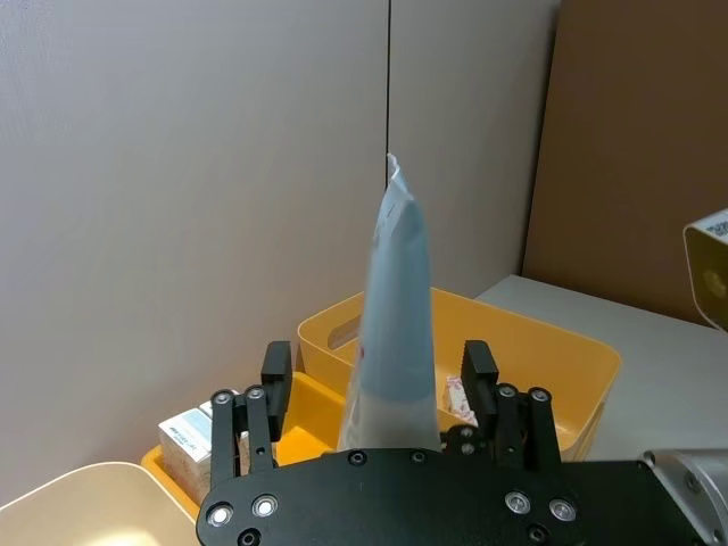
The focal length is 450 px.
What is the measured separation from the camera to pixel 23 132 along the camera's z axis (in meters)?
0.278

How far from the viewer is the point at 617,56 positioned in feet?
2.405

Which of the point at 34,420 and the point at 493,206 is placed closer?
the point at 34,420

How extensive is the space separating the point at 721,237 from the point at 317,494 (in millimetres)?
150

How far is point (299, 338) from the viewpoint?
18.87 inches

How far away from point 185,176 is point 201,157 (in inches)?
0.85

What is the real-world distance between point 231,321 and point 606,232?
0.702m

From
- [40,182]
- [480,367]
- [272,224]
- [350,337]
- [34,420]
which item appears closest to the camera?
[480,367]

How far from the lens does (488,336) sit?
1.817ft

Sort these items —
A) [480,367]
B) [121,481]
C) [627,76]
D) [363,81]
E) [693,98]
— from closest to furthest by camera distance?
[480,367] → [121,481] → [363,81] → [693,98] → [627,76]

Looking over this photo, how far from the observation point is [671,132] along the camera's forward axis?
2.344 feet

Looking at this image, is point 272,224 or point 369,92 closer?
point 272,224

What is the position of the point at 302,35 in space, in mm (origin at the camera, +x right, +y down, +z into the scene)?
(-57, -222, 413)

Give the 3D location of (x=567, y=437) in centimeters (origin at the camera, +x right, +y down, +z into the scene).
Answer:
(23.3, 18.6, 50.8)

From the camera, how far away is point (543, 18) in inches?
29.78

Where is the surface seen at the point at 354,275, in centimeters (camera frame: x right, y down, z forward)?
(-1.1, 0.1, 56.3)

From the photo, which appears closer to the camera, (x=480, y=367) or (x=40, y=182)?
(x=480, y=367)

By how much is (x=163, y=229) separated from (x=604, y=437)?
0.523 meters

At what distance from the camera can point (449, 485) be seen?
128 millimetres

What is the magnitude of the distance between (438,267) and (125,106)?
1.647 ft

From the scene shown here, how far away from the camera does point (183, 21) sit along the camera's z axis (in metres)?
0.332

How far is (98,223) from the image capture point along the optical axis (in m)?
0.324

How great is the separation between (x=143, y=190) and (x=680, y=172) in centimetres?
79.1
